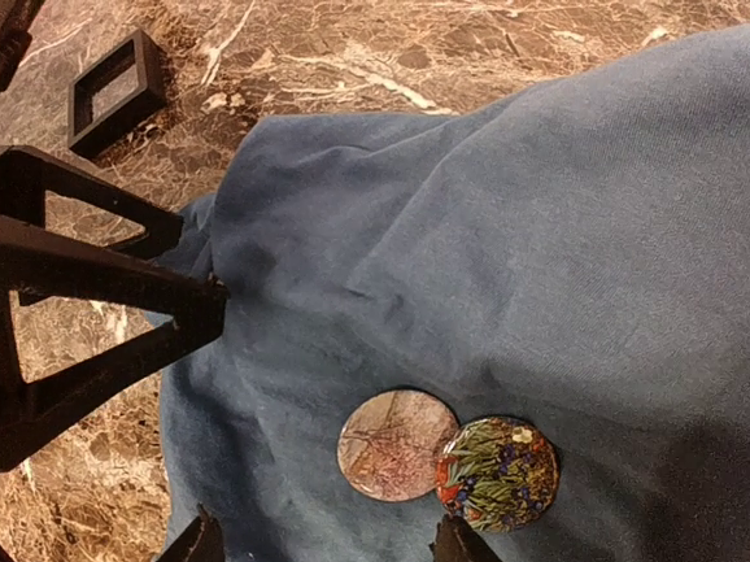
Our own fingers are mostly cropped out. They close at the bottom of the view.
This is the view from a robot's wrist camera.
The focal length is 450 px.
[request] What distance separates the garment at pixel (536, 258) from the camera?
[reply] Approx. 103 mm.
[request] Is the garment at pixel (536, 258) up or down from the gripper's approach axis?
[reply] Up.
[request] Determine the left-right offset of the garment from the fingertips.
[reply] 51 mm to the right.
